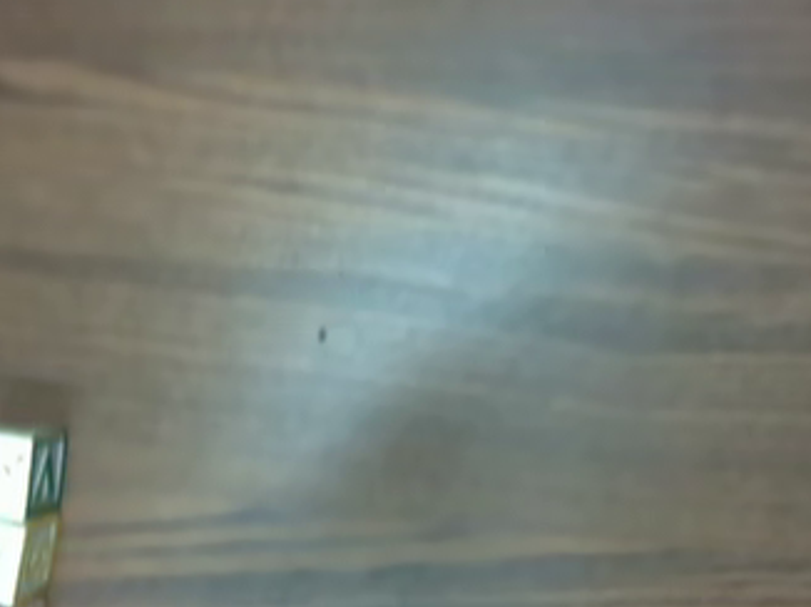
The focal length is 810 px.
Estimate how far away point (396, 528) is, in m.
0.309
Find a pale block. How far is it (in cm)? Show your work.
Position in the image: (6, 461)
Opposite edges: (1, 518), (8, 429)
Size in the image = √((8 - 1)² + (518 - 429)²) = 89 px
Actual size ≈ 3.2 cm
Depth = focal length · actual size / size in the image = 810 · 3.2 / 89 = 29.1 cm
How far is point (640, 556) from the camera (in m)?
0.306
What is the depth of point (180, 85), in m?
0.306
